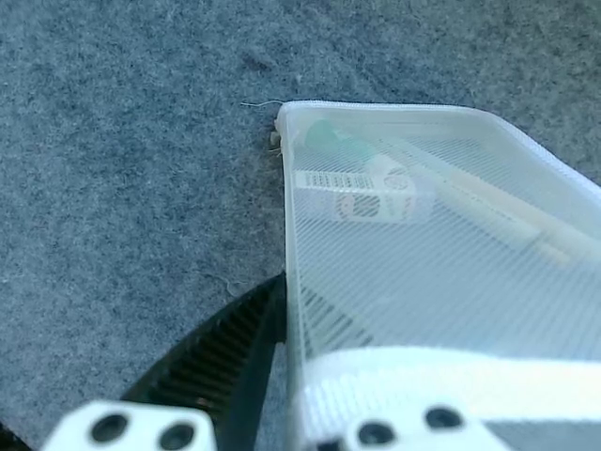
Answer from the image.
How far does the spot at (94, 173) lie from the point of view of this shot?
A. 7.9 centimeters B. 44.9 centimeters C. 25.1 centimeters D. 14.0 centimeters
C
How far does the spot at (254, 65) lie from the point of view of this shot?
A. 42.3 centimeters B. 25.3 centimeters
B
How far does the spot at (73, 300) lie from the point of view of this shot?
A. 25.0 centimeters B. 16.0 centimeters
A
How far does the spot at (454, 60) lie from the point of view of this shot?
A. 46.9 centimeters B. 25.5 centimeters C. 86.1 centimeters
B
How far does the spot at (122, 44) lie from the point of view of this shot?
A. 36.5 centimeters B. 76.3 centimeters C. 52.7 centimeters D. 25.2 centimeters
D
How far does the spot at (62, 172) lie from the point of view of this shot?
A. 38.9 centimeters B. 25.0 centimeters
B
